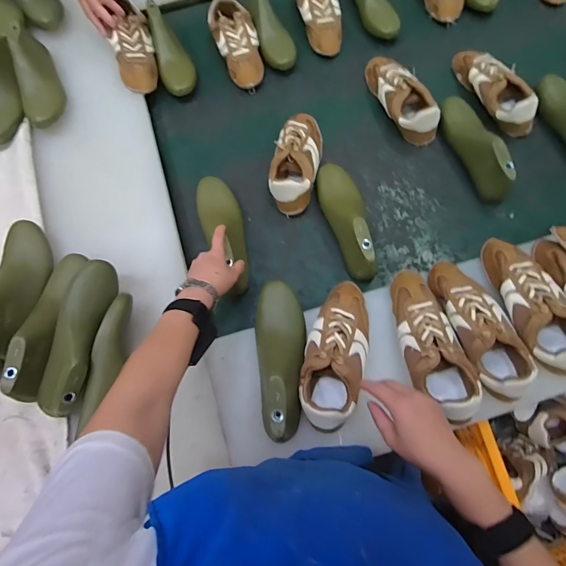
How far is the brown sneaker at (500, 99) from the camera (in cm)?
76.8
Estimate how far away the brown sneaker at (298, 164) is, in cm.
73.5
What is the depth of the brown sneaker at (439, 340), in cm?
56.7
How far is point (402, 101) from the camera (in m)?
0.739
